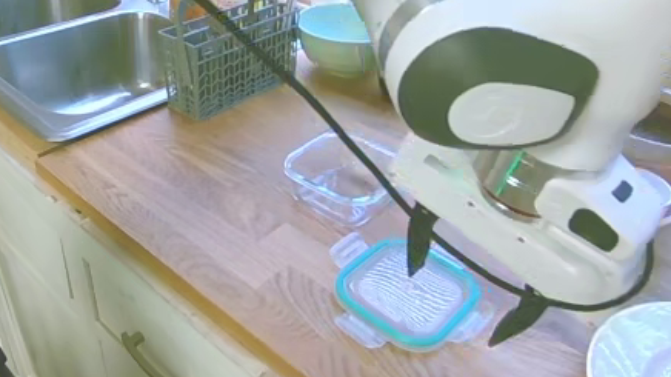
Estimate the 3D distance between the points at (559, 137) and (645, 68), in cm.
5.7
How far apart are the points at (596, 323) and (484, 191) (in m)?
0.118
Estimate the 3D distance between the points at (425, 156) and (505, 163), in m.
0.091
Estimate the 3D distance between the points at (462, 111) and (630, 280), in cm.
18.0
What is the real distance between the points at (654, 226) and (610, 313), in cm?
6.9
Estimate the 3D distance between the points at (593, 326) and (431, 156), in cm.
16.4
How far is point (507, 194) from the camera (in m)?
0.408
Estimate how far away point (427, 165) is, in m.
0.487
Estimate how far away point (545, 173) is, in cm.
38.3
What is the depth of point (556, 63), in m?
0.312
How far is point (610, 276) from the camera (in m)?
0.394
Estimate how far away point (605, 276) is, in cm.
40.0
